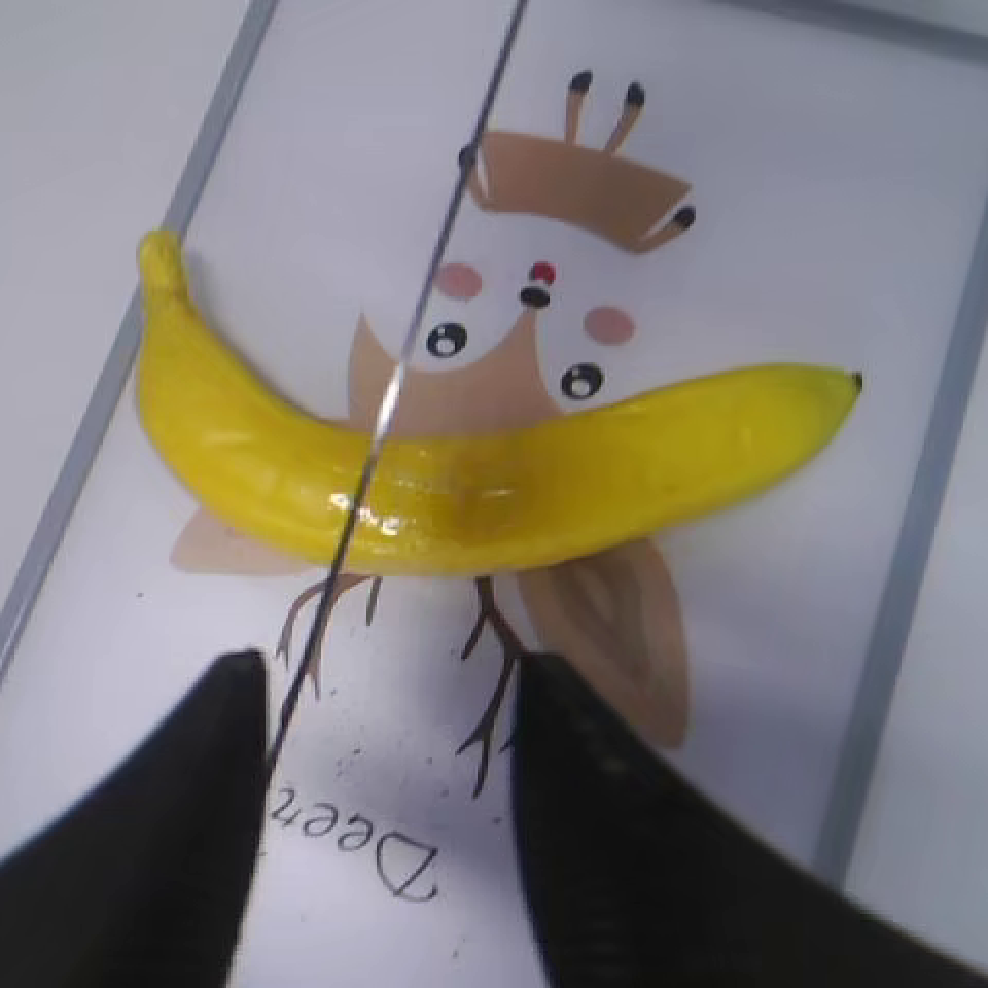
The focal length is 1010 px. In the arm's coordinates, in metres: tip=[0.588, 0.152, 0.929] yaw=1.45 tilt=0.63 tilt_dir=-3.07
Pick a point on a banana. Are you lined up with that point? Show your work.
Banana: pixel (552, 492)
Where the gripper would land, going straight down: (459, 736)
Gap right in the picture ≈ 0.024 m
Gap up in the picture ≈ 0.055 m
Picture right, in the arm's axes = (cos(yaw), sin(yaw)) = (cos(1.45), sin(1.45)) = (0.121, 0.993)
Picture up, in the arm's axes = (-sin(yaw), cos(yaw)) = (-0.993, 0.121)
Move = gap right × picture right + gap up × picture up = 0.024 × (0.121, 0.993) + 0.055 × (-0.993, 0.121) = (-0.052, 0.030) m
Target = tip + move = (0.588, 0.152) + (-0.052, 0.030) = (0.536, 0.182) m
Length of the move = √((-0.052)² + 0.030²) = 0.060 m
Lined up (within 0.02 m)? 0.060 ≥ 0.02, so no
